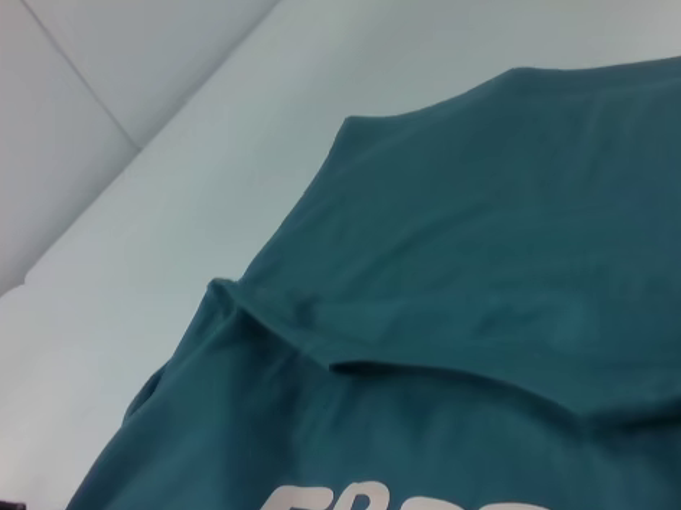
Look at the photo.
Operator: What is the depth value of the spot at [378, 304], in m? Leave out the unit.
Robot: 0.534
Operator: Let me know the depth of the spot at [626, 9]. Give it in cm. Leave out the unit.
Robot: 65.8
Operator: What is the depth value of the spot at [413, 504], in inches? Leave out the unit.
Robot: 15.6
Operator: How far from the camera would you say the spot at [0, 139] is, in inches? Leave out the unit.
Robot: 37.2
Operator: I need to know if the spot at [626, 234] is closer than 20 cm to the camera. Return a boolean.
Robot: false
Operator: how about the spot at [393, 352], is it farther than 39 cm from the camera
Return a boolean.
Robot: true
